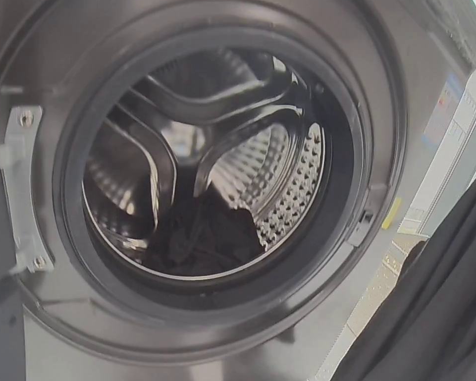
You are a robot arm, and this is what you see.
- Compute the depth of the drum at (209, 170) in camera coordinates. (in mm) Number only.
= 541
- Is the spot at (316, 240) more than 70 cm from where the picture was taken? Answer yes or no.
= no
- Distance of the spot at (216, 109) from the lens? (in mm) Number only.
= 499
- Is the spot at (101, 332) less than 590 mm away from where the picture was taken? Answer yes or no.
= yes
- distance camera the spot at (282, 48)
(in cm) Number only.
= 21.2
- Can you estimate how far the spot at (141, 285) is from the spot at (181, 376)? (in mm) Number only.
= 150
